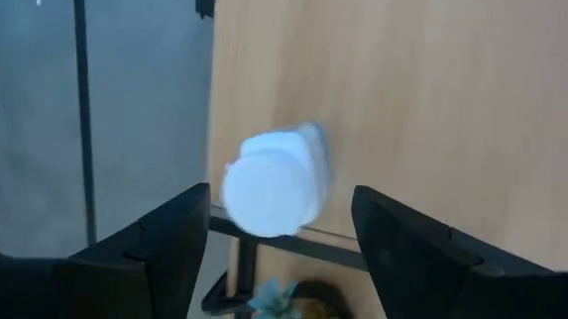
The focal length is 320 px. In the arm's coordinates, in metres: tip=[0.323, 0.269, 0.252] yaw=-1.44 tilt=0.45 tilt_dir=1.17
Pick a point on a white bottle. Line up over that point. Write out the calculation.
White bottle: pixel (273, 181)
Where the gripper would land: (307, 178)
Error right in the picture ≈ -0.013 m
Error up in the picture ≈ -0.001 m
Picture right, in the arm's axes = (cos(yaw), sin(yaw)) = (cos(-1.44), sin(-1.44)) = (0.130, -0.991)
Picture up, in the arm's axes = (-sin(yaw), cos(yaw)) = (0.991, 0.130)
Move = error right * picture right + error up * picture up = -0.013 * (0.130, -0.991) + (-0.001) * (0.991, 0.130) = (-0.003, 0.013) m
Goal = tip + move = (0.323, 0.269) + (-0.003, 0.013) = (0.320, 0.282) m
Distance to move = sqrt((-0.003)^2 + 0.013^2) = 0.013 m
Lined up already (within 0.02 m)? 0.013 < 0.02, so yes
